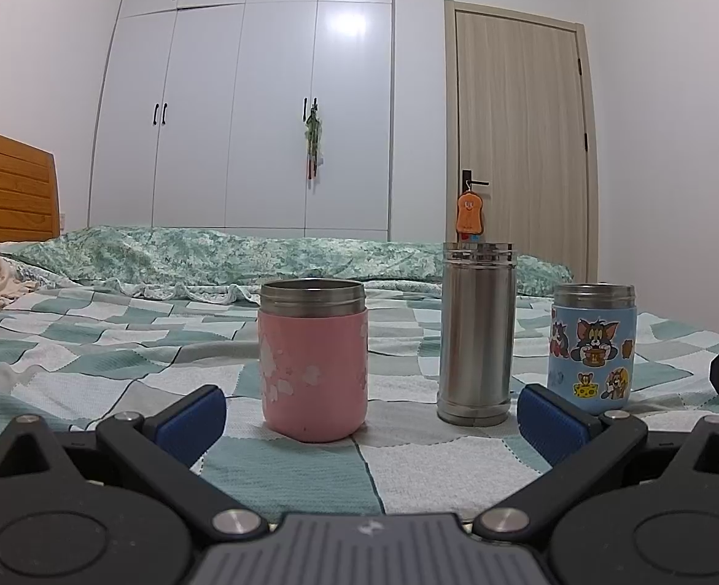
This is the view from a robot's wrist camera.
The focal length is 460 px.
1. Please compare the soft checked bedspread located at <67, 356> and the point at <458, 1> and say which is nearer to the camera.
The soft checked bedspread located at <67, 356> is the nearer one.
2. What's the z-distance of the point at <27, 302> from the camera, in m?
The depth is 0.82 metres.
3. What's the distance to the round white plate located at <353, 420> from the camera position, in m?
I don't see a round white plate.
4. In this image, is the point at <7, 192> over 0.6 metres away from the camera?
yes
